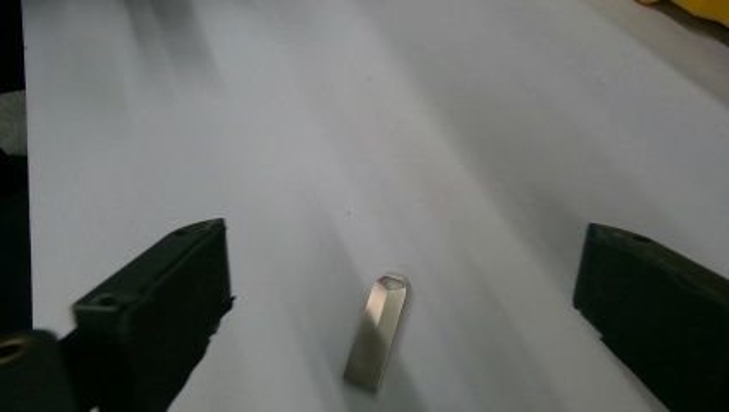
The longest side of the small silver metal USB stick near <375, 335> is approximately 3.9 centimetres.
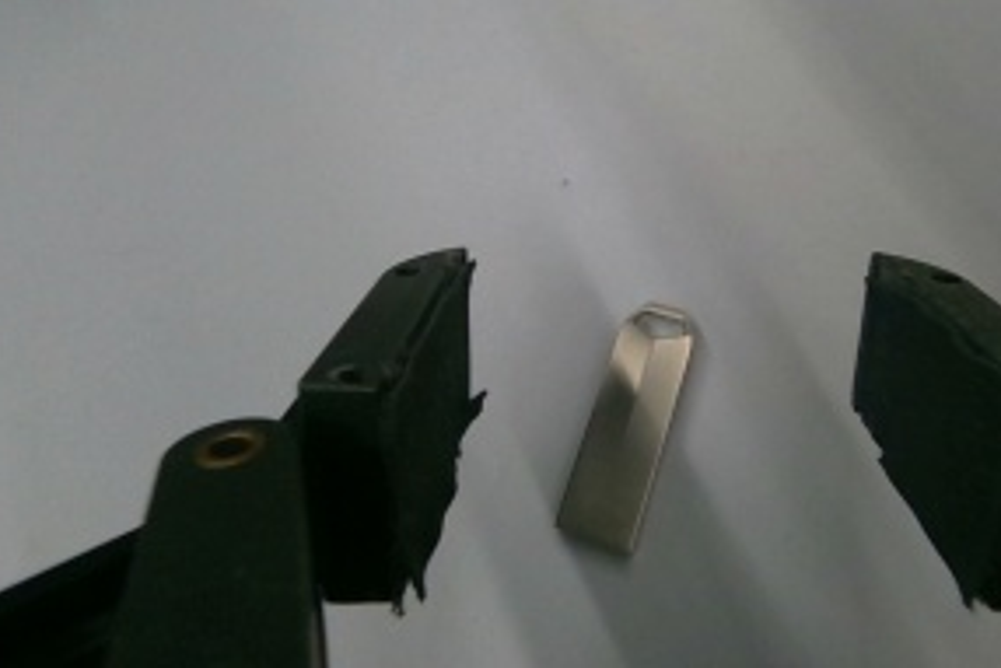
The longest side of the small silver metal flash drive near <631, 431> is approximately 3.9 centimetres.
